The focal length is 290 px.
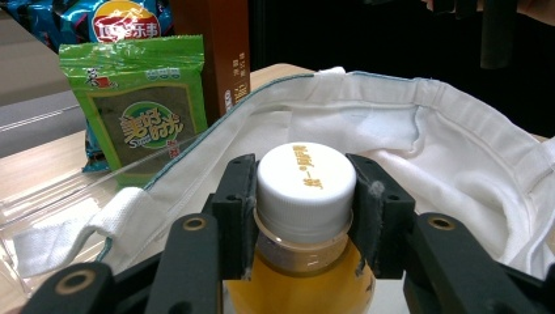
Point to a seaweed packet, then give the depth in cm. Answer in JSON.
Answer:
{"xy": [140, 109], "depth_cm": 25.9}

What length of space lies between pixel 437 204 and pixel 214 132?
0.647 feet

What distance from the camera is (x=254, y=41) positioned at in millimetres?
1426

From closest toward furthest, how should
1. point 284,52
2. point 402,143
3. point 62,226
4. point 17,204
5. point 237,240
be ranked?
point 237,240, point 62,226, point 402,143, point 17,204, point 284,52

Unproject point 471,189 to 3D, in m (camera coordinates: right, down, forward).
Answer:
(0.150, 0.025, 0.218)

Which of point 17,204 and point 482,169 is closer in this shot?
point 482,169

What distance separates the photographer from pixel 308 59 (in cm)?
138.6

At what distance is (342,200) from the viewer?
79mm

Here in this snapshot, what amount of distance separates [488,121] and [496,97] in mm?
965

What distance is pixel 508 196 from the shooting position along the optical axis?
18.7 cm

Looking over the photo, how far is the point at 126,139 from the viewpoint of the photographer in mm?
274

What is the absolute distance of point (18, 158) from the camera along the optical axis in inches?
14.41

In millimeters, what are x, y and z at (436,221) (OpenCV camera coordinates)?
(39, 16, 69)

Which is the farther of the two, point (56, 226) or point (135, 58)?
point (135, 58)

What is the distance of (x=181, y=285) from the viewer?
0.050m

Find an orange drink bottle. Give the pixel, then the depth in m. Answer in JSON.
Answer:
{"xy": [304, 275], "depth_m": 0.085}

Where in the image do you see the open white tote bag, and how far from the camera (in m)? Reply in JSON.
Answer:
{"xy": [457, 162], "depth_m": 0.241}

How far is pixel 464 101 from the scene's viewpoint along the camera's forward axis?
23.2cm

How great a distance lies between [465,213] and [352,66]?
3.736 feet

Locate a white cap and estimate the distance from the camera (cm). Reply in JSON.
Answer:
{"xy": [305, 187], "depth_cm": 7.9}

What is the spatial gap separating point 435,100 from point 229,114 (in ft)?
0.634
